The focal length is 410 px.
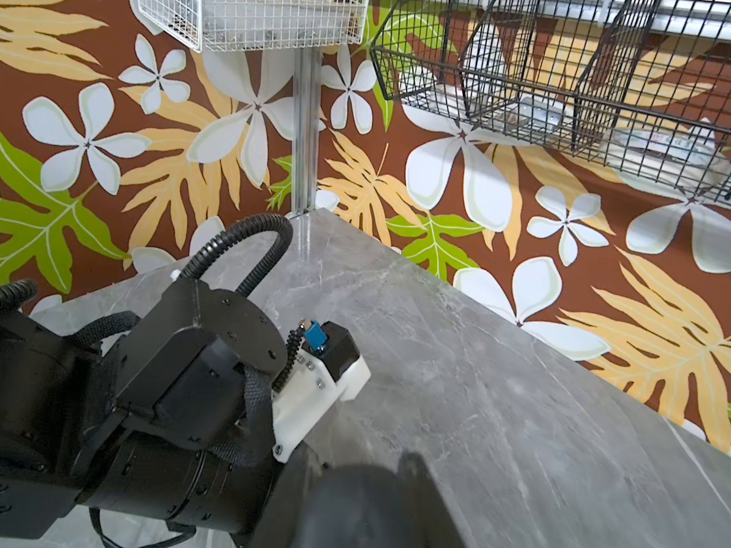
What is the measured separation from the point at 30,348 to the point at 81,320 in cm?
38.2

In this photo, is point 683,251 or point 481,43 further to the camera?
point 481,43

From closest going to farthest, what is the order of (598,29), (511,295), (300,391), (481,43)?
(300,391) < (598,29) < (481,43) < (511,295)

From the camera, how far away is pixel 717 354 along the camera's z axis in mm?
478

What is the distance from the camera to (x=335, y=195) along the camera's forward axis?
0.814 m

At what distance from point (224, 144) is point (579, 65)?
529 millimetres

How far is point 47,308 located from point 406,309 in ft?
1.712

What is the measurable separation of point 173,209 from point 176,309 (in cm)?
52.1

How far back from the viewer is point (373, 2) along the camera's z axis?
1.914 feet

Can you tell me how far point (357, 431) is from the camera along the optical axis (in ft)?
1.485

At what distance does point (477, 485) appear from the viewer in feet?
1.386

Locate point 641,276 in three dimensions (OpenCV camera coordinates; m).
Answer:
(0.324, 0.000, 0.500)

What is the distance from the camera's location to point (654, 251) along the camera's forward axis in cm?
48.1

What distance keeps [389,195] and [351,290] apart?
186 mm

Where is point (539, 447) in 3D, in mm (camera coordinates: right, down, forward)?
(184, 170, 463)

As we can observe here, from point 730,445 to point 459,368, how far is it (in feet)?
1.011

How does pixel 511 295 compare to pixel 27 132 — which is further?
pixel 511 295

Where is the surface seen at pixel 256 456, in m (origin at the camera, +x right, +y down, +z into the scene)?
(-0.059, 0.090, 0.227)

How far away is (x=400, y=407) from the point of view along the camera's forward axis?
48.3 cm

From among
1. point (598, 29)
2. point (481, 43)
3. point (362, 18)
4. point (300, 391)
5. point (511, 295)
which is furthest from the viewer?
point (511, 295)

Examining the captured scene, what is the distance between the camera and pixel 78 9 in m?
0.453

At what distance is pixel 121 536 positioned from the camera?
35.2 cm

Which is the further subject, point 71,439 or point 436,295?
point 436,295
